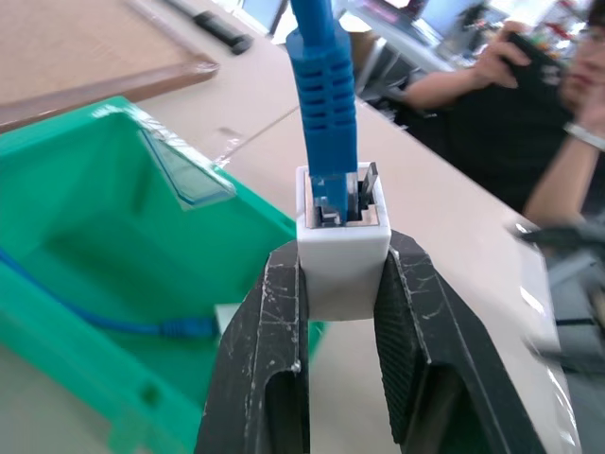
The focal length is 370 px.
Input: From the camera, how far is the spot at pixel 58,62 (metres)? Number only.
Output: 0.321
Input: Distance from the white coupler at pixel 342,256 to the spot at pixel 460,77 (metres)? Number only.
Output: 1.021
Input: Guess how far the white coupler at pixel 342,256 is from the lens. (in metres) Number only.
Output: 0.076
Input: Going by depth from the camera, is the spot at pixel 193,201 the nearer one relative to the spot at pixel 460,77?
Output: Yep.
Input: Compared with the spot at pixel 198,98, is the spot at pixel 309,264 farther from the camera?
Output: Nope.
Input: distance camera the spot at pixel 153,99
(in metres) Number only.
Output: 0.368
Input: What is the distance between the camera and the spot at pixel 178,31 (metres)? Number only.
Output: 0.472
Input: How far off is the spot at pixel 309,264 from the spot at pixel 153,99 (metres)? Number only.
Output: 0.353
